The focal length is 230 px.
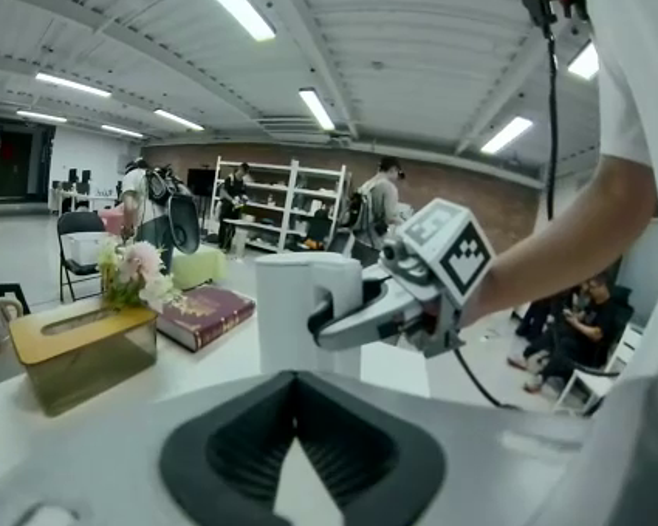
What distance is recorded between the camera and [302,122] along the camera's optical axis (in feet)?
13.201

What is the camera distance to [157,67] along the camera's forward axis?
2.158 metres

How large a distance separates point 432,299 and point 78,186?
19.442ft

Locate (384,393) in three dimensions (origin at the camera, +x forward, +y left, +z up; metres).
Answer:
(0.089, -0.024, -0.053)

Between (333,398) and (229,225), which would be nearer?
(333,398)

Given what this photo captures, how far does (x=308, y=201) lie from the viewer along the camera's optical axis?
15.017 feet

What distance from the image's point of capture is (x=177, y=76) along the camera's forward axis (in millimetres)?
2481

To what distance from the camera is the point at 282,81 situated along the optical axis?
2.799m

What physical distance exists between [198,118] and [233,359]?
17.836 ft

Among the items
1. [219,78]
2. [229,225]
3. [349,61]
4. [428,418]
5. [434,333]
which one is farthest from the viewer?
[229,225]

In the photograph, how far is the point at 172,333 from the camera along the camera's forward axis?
15.65 inches

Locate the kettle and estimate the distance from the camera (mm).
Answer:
[307, 305], 258 mm

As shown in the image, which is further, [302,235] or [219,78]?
[302,235]

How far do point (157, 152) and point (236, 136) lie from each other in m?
2.768

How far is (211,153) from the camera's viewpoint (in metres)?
4.802

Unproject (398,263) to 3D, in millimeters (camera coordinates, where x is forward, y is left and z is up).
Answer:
(252, -75, -1)

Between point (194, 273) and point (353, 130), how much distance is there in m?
3.614

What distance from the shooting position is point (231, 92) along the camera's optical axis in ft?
10.226
